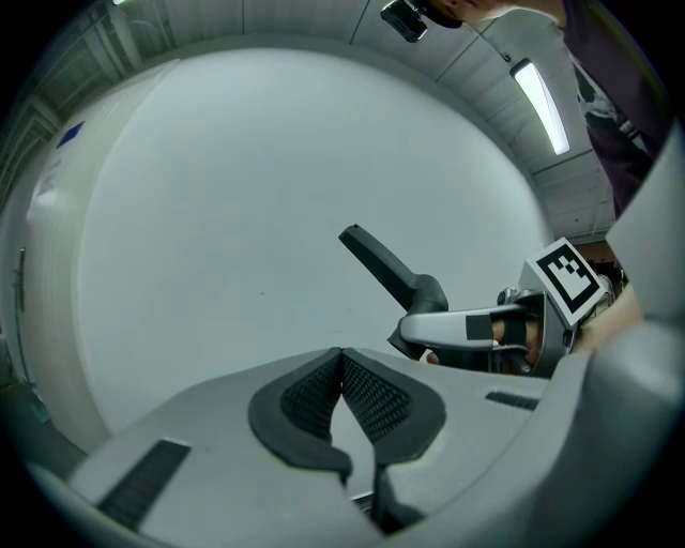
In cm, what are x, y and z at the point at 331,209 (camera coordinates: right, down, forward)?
(-2.9, -16.0, 38.9)

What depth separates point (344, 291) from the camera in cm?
38.2

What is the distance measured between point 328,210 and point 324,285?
0.610 ft

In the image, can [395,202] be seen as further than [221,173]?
Yes

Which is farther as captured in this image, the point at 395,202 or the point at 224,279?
the point at 395,202

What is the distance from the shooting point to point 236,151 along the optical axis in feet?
1.040

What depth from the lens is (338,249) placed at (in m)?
0.386

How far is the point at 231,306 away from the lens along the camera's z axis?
299 mm

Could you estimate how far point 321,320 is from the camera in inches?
14.14

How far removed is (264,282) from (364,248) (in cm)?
23.8

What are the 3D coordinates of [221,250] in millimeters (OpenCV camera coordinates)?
(-264, -47, 300)

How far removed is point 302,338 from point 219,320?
0.185 metres

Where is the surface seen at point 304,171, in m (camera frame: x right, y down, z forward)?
(-0.100, -0.263, 0.374)

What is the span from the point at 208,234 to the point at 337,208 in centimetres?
31.3

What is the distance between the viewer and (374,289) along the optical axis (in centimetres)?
40.8

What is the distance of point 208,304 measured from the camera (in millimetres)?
282

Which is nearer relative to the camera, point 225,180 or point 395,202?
point 225,180

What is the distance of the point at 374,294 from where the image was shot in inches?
16.05

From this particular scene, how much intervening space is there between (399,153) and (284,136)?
398 mm

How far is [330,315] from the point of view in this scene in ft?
1.203

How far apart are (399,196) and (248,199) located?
429 mm
